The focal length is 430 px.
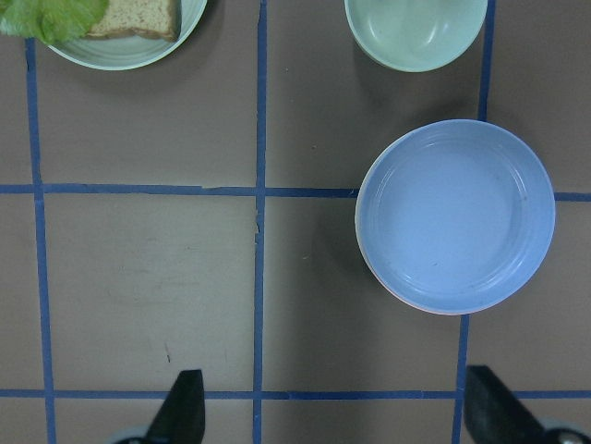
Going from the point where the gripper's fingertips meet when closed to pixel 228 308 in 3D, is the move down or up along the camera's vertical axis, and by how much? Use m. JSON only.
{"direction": "down", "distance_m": 0.039}

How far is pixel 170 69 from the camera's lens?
17.85 inches

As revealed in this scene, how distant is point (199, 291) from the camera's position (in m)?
0.49

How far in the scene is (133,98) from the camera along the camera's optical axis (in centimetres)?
45.6

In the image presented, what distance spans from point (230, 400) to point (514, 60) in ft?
1.64

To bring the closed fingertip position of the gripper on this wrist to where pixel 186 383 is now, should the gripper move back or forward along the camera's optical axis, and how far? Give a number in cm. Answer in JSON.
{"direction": "back", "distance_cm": 2.5}

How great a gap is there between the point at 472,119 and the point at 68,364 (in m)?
0.53

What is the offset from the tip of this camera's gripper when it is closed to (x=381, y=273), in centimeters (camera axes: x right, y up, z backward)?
(7.8, 0.4, -29.9)

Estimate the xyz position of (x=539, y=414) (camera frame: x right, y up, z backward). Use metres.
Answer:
(0.295, -0.233, -0.521)

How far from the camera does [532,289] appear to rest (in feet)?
1.64

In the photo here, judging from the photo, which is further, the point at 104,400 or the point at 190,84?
the point at 104,400

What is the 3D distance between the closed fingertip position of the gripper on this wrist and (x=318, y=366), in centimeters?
35.9

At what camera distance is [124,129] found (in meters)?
0.46

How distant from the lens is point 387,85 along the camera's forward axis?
0.46 metres

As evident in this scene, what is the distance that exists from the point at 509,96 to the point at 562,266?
0.677 ft

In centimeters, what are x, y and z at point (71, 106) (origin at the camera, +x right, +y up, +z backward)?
(-24.0, 12.4, -45.4)

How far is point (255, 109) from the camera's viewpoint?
462 mm

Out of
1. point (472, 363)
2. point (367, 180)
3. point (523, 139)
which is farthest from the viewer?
point (472, 363)

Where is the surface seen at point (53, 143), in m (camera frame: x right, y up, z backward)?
(-0.262, 0.086, -0.458)

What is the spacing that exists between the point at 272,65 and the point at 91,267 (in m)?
0.30

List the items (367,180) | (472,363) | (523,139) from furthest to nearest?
(472,363) → (523,139) → (367,180)

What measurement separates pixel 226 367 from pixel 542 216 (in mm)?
388

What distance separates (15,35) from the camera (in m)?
0.41

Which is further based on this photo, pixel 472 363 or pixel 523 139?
pixel 472 363

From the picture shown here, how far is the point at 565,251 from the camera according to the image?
1.627 feet

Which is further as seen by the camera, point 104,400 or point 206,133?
point 104,400

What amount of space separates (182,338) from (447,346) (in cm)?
30.9
